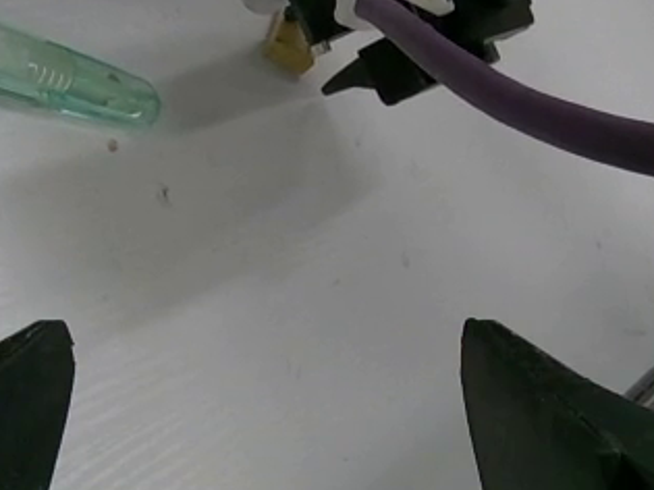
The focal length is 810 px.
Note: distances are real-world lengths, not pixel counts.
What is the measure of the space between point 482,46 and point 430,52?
4.34 inches

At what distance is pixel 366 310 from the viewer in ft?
1.165

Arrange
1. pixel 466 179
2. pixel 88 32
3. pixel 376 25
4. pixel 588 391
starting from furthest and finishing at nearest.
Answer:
pixel 466 179
pixel 88 32
pixel 376 25
pixel 588 391

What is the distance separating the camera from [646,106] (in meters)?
0.558

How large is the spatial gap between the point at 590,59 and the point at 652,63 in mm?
77

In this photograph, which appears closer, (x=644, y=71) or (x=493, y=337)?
(x=493, y=337)

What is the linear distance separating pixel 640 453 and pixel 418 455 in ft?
0.883

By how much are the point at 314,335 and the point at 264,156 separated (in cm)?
8.1

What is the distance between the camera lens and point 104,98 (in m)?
0.306

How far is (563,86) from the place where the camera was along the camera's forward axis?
508mm

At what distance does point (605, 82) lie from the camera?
0.538m

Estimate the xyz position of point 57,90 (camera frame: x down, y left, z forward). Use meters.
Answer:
(-0.057, 0.099, 0.295)

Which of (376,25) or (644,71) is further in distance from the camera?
(644,71)

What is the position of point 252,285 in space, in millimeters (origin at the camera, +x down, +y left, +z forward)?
(16, 30, 326)

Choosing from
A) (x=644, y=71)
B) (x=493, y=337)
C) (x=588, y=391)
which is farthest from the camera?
(x=644, y=71)

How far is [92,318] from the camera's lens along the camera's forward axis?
28.3 cm

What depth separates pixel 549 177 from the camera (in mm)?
466

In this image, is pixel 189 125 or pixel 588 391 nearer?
pixel 588 391

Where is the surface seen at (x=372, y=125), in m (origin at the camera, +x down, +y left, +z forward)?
(-0.058, -0.022, 0.399)

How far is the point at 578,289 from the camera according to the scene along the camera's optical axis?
445mm

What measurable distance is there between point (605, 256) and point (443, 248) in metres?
0.126

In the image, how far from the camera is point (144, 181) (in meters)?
0.314
